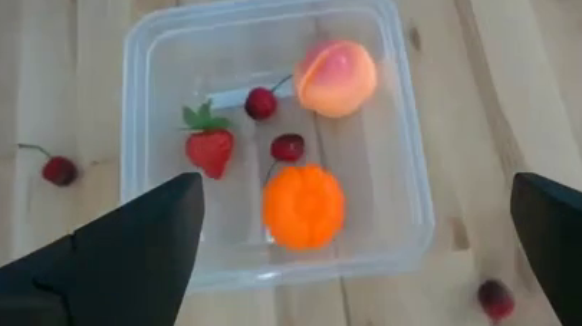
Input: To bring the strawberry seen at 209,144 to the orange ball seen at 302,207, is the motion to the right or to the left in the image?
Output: right
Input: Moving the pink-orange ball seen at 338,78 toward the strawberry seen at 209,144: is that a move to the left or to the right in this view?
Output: left
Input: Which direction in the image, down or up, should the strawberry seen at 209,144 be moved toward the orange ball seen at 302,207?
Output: down
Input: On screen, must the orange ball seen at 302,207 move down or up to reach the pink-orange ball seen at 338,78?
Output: up
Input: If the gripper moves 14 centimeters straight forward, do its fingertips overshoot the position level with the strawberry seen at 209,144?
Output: no
